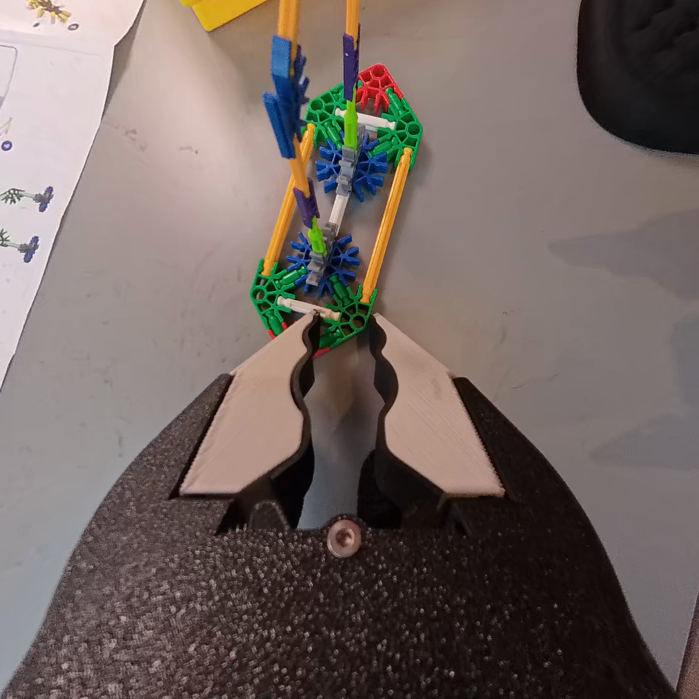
How far does the black cushion at (649,69) lie from the point of view of this shot? Use centimeters. Roughly is fine. Digits only.
15
How far does pixel (538,23) lie from the point of view of this shot? Use centimeters. Roughly is fine. Digits only.
17
How far does the grey table at (534,300) lie from the point of view of this shot? Use centimeters. Roughly is fine. Digits only.
15
How far does pixel (605,435) lie from the point of view of this shot? Use centimeters. Roughly is fine. Digits only.
14
How far does pixel (372,23) lie from the point of view of this shot? Use centimeters. Roughly is fine. Digits only.
18
How far does pixel (615,132) lie from the point of view of this shot? Use centimeters. Roughly is fine. Digits only.
16
please estimate depth for pixel (445,216)
Use centimeters. Roughly is fine. Digits only.
16
Distance between pixel (510,157) and the black cushion at (649,69) please
Use centimeters. Roughly is fine. Digits only.
7
